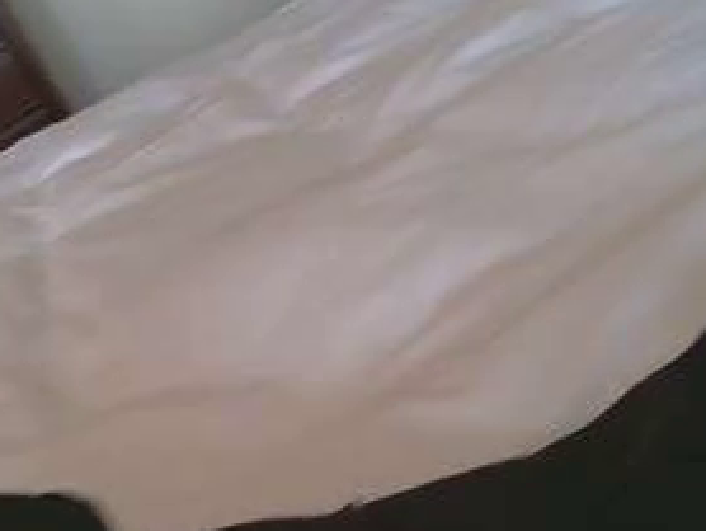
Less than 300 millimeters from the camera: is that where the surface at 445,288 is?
No.
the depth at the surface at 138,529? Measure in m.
I'd estimate 0.48 meters.
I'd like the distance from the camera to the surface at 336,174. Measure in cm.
Depth: 77 centimeters.
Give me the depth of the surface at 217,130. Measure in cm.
Estimated at 109 centimeters.
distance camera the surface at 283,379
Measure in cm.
Around 55 centimeters.
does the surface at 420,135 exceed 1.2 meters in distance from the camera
No.
